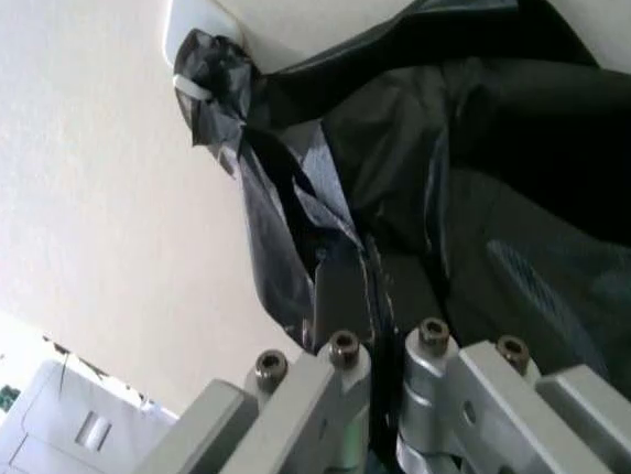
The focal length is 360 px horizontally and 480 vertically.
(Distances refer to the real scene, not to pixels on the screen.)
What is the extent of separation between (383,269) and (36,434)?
51.71 inches

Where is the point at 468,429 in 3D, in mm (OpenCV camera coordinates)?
(35, 33, 80)

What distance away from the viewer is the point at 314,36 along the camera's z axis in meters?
0.226

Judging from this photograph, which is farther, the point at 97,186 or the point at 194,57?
the point at 97,186

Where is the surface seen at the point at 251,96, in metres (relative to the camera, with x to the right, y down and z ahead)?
(-0.033, -0.055, 0.190)

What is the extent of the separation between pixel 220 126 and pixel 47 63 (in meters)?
0.201

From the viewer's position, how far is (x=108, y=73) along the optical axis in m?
0.288

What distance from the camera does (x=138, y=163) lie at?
1.090ft

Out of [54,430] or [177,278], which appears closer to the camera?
[177,278]

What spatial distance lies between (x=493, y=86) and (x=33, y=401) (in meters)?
1.359

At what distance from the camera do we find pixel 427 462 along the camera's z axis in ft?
0.324

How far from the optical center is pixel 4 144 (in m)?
0.373

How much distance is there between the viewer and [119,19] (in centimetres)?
26.0

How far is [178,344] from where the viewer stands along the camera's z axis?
0.508 m

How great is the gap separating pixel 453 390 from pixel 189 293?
39.1 cm

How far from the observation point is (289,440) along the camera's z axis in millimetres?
64

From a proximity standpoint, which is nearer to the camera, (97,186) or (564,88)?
(564,88)
